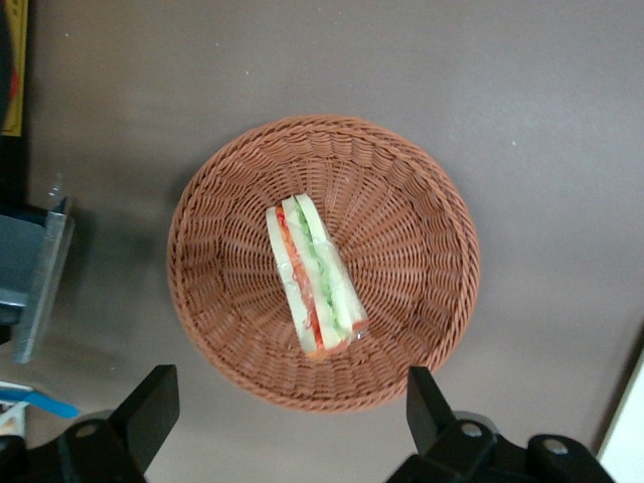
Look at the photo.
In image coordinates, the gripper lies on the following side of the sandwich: left.
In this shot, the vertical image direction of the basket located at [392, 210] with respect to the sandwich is up.
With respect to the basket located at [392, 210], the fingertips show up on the left side of the frame.
